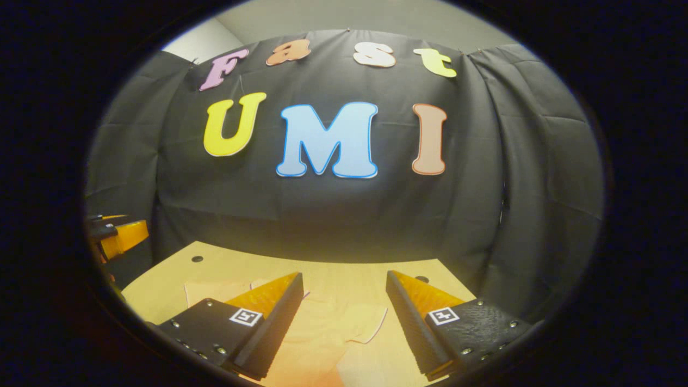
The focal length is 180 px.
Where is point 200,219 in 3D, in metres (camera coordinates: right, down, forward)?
(-0.636, 0.121, 0.568)

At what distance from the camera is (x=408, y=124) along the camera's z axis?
0.576m

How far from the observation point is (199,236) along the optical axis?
1.872 feet

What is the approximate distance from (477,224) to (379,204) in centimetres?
47.1

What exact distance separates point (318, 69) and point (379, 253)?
2.981 ft

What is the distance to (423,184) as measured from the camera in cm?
59.5

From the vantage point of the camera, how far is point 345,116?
57.0 cm

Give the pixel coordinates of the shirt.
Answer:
[323, 330]

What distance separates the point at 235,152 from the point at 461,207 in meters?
0.944

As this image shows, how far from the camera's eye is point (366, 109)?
56.9 cm

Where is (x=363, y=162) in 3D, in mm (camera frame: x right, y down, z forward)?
(67, -120, 583)

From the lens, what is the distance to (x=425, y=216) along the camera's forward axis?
0.608m

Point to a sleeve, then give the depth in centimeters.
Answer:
(366, 322), 30.4 centimeters

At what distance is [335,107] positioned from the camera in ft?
1.893

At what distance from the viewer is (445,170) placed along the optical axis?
1.937ft

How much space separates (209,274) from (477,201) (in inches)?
42.89
